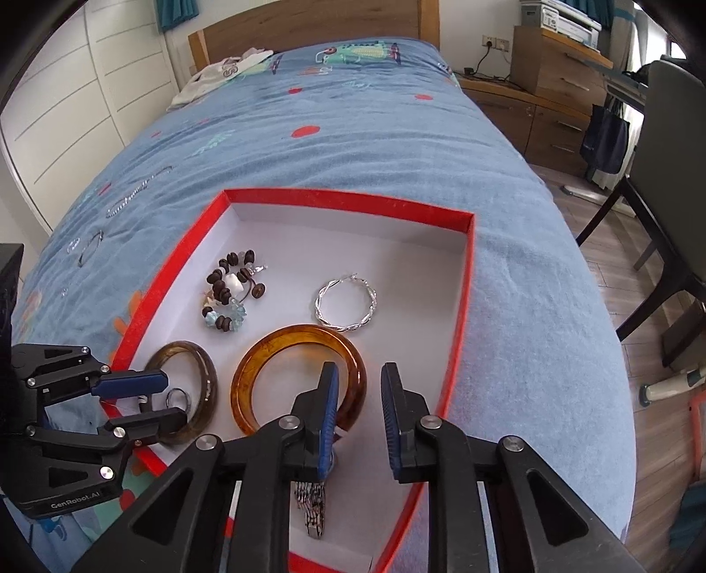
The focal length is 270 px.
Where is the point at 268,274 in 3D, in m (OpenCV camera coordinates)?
(-0.067, -0.019, 0.194)

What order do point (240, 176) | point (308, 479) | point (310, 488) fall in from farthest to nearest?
point (240, 176) > point (310, 488) > point (308, 479)

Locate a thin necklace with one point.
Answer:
(133, 194)

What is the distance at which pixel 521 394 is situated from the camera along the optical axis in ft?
0.419

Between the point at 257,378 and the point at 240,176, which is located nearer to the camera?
the point at 257,378

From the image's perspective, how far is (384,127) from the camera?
336mm

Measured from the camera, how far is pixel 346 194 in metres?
0.174

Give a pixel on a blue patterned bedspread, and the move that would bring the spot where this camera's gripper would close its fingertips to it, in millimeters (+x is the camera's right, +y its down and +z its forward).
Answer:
(336, 146), offset (-30, -229, 170)

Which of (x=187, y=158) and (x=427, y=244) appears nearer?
(x=427, y=244)

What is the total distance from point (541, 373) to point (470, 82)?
1.426m

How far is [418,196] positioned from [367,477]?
0.216 meters

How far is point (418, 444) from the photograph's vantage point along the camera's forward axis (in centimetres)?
7.4

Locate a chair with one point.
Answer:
[662, 185]

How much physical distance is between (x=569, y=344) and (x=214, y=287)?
0.823ft

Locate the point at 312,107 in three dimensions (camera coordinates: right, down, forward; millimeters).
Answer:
(-94, -386, 439)

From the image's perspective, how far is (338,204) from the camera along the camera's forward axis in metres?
0.182

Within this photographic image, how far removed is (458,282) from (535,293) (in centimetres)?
6.2

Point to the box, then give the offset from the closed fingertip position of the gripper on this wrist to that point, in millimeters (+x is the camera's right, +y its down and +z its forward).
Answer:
[463,309], offset (49, -32, -5)

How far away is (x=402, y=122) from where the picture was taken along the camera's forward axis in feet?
1.145

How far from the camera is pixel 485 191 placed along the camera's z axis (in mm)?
233

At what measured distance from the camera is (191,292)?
19.4 cm
